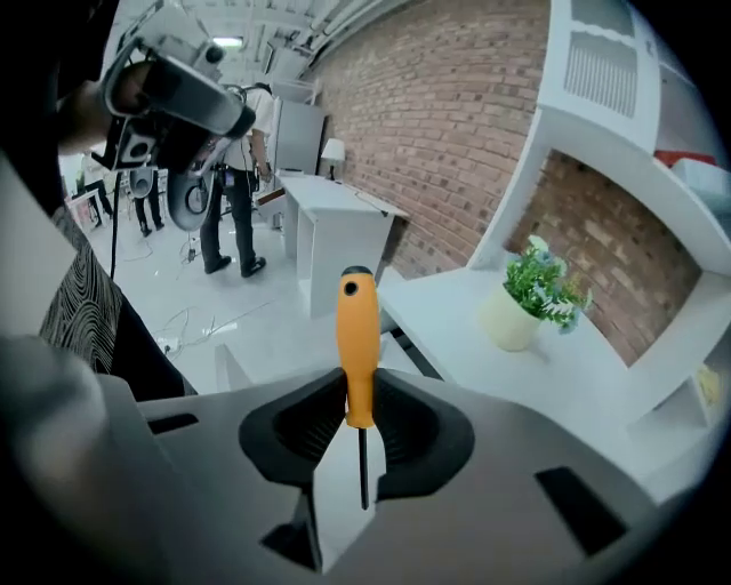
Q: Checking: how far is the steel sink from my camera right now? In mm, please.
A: Steel sink not found
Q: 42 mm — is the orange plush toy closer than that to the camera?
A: Not in the image
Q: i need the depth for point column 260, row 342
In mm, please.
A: ~943 mm
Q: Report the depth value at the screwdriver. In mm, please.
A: ~103 mm
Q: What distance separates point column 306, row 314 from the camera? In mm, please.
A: ~1187 mm
